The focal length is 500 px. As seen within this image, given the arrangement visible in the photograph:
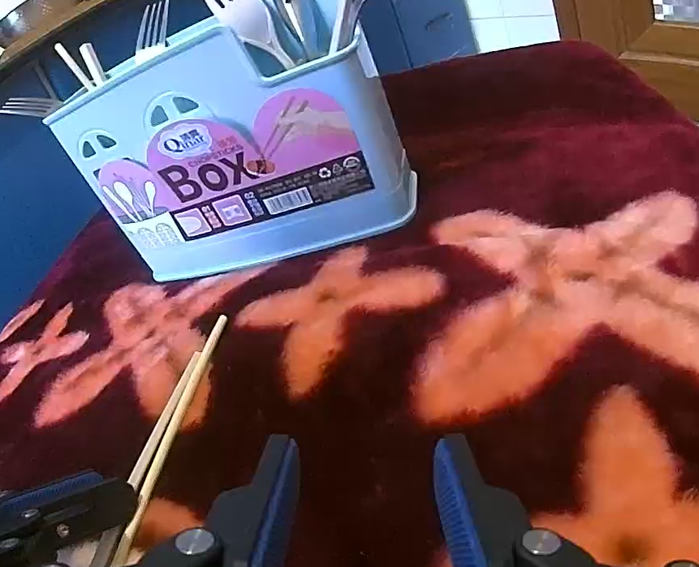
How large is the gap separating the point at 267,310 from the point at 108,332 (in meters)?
0.127

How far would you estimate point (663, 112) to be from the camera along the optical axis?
11.10 inches

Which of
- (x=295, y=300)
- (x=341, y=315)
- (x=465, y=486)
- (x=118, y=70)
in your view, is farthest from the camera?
(x=118, y=70)

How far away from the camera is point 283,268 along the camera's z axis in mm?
277

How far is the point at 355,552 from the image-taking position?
137 mm

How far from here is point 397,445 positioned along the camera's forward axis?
0.530 feet

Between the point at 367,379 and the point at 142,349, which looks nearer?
the point at 367,379

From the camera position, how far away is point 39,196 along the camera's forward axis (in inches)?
25.17

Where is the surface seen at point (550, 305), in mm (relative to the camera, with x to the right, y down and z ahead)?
(79, 8, 186)

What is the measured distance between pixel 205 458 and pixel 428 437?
0.091 metres

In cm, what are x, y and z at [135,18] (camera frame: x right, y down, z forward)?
(-35.2, -44.3, 68.2)

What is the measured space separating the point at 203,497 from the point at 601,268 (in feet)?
0.612

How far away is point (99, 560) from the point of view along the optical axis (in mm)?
149

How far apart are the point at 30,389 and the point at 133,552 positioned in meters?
0.174

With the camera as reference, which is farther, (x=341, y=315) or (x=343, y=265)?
(x=343, y=265)

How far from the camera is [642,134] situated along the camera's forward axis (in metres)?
0.269

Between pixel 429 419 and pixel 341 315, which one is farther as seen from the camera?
pixel 341 315

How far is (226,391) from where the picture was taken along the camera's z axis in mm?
212

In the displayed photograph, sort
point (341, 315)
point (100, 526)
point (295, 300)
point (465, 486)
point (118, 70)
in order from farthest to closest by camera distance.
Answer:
point (118, 70) → point (295, 300) → point (341, 315) → point (100, 526) → point (465, 486)

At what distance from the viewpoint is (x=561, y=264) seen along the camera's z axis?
0.203 m

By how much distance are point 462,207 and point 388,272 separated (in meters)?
0.066

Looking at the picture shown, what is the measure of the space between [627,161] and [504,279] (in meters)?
0.127

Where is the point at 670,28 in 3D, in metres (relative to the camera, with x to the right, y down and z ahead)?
(0.897, -0.749, 1.061)
